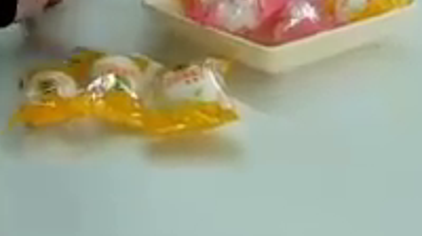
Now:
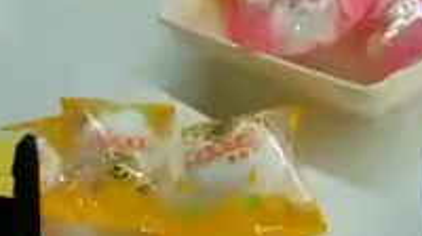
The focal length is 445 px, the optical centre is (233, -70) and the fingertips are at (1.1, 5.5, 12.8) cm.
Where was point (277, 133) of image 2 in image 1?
[215, 73]
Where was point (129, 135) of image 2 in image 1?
[124, 68]
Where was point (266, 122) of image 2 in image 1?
[209, 66]
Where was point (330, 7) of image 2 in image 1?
[253, 4]
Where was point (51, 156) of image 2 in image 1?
[69, 81]
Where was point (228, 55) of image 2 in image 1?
[186, 27]
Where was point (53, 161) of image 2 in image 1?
[71, 84]
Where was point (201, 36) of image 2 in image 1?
[170, 16]
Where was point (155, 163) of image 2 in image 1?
[140, 84]
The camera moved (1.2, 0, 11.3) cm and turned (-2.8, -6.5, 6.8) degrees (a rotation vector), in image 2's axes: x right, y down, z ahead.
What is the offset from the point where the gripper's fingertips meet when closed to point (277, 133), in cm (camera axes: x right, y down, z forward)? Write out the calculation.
Same point in image 1: (215, 73)
Lens distortion: too large to triangulate
Depth ≈ 14.0 cm
Right of the camera ≈ 1.5 cm
Down from the camera ≈ 6.9 cm
From the fingertips = (right, down, depth) - fingertips = (1.5, 6.9, 14.0) - (1.1, 5.5, 12.8) = (0.4, 1.4, 1.2) cm
Would the fingertips close on that exact spot? maybe
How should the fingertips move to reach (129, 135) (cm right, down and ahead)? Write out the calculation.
Same point in image 1: (124, 68)
Lens distortion: too large to triangulate
Depth ≈ 15.0 cm
Right of the camera ≈ -3.9 cm
Down from the camera ≈ 7.7 cm
From the fingertips = (right, down, depth) - fingertips = (-3.9, 7.7, 15.0) - (1.1, 5.5, 12.8) = (-5.0, 2.2, 2.2) cm
Would the fingertips close on that exact spot? no
